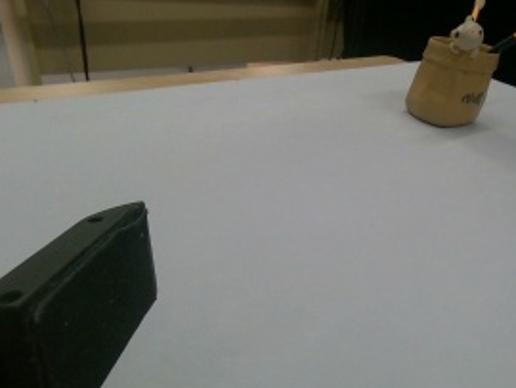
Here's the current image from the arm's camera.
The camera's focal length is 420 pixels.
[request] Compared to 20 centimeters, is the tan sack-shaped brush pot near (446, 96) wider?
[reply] no
